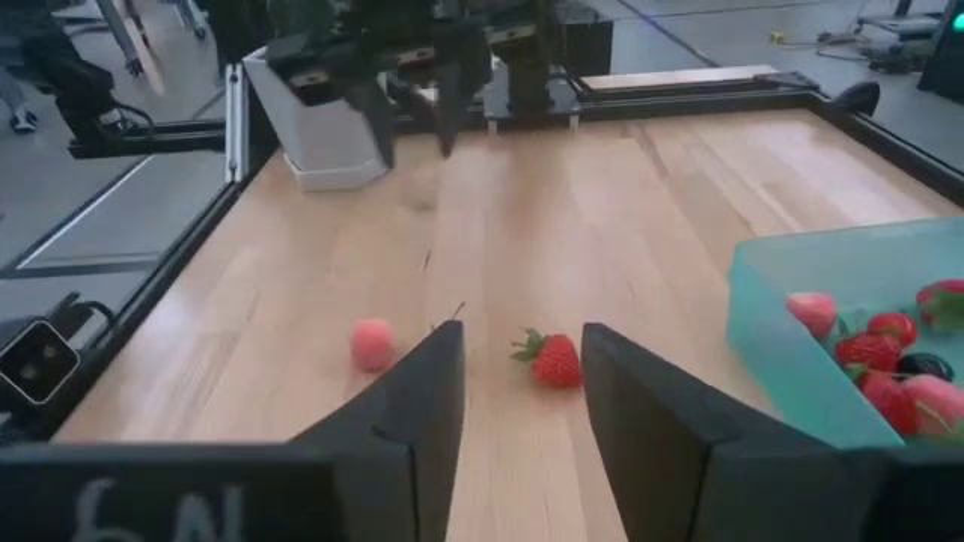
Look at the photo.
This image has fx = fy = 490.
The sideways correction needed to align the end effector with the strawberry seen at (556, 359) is 1.4 inches to the right.
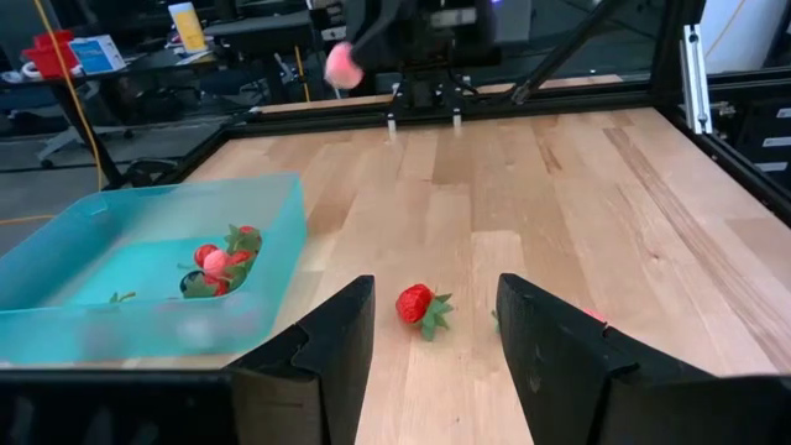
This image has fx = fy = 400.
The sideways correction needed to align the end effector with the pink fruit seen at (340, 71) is 2.3 inches to the left.
